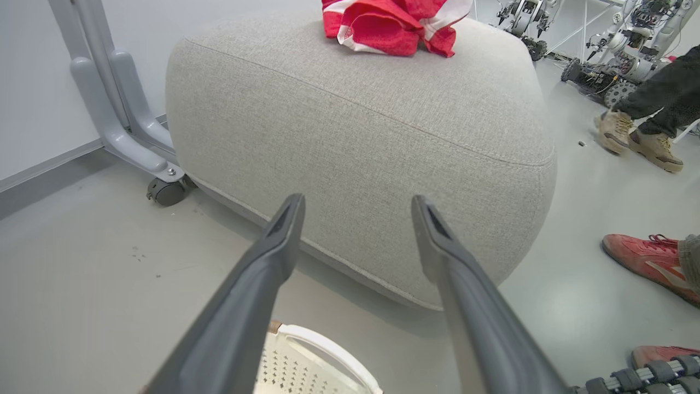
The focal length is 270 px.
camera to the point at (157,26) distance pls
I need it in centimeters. 53.7 centimeters.
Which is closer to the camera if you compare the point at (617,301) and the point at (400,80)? The point at (400,80).
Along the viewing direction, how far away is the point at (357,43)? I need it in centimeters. 31.9 centimeters.
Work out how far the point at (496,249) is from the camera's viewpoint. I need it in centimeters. 27.6 centimeters.
